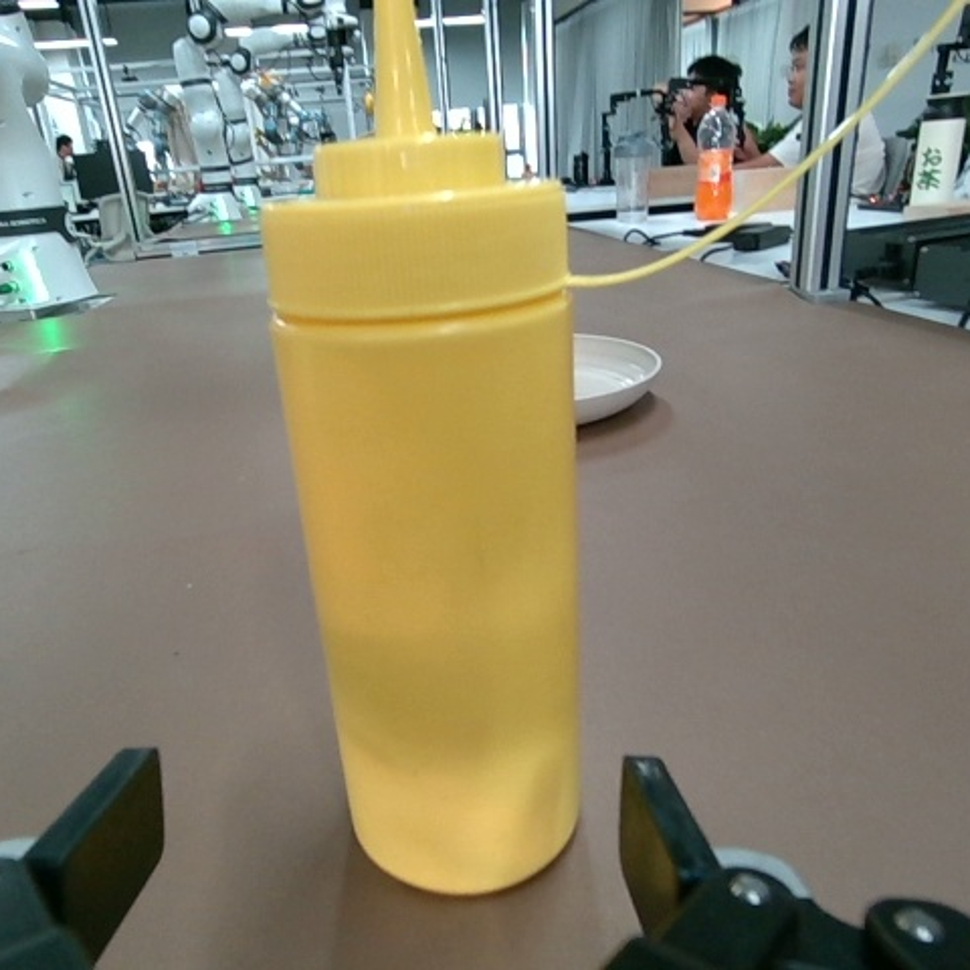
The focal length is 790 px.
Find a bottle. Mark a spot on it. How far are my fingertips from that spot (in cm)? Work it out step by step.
Where the fingertips would meet: at (397, 773), depth ≈ 16.4 cm
Bottle: at (419, 332), depth ≈ 13.4 cm
Forward = object depth − fingertip depth = 13.4 − 16.4 = -3.0 cm
Right of the fingertips ≈ 0.6 cm
Down from the fingertips ≈ -8.7 cm
Total distance = √(forward² + right² + down²) = √((-3.0)² + 0.6² + (-8.7)²) = 9.2 cm
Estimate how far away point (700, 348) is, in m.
0.667
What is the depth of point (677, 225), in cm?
165.1
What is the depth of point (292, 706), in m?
0.267
